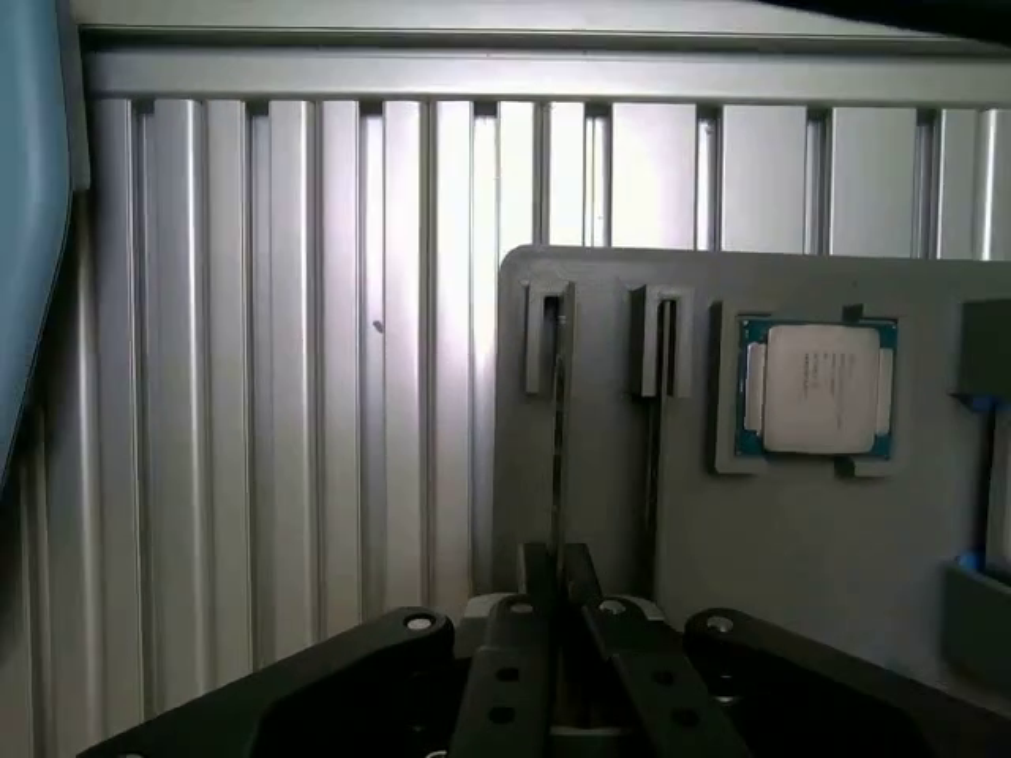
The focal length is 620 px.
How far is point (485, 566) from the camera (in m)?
0.226
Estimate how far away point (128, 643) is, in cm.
22.6
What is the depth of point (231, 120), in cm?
21.8
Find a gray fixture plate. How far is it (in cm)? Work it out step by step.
Position in the image: (806, 545)
Endpoints: (497, 451), (976, 481)
Size in pixels = √((976 - 497)² + (481 - 451)²) = 480 px
Real size ≈ 17.1 cm
Depth = focal length × real size / size in pixels = 620 × 17.1 / 480 = 22.1 cm
